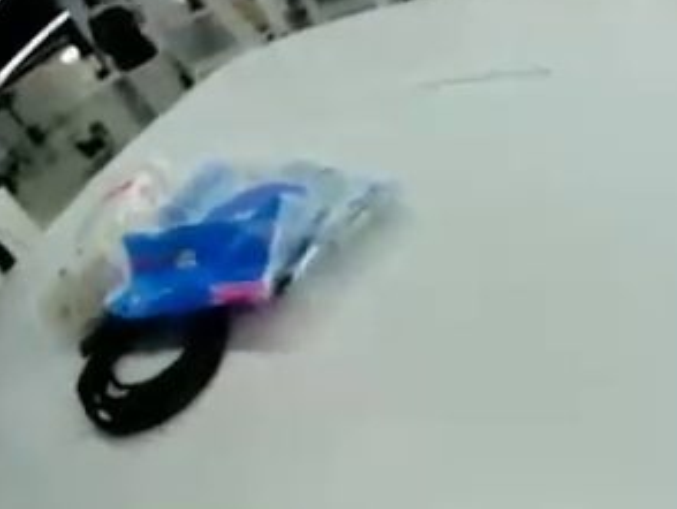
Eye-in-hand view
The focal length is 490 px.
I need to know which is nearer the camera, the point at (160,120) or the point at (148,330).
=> The point at (148,330).
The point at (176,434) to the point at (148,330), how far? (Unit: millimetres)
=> Around 110 mm.
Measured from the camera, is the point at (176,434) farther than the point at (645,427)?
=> Yes.
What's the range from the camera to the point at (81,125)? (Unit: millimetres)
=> Around 4184 mm.
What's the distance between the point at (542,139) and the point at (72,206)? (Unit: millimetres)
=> Around 704 mm.
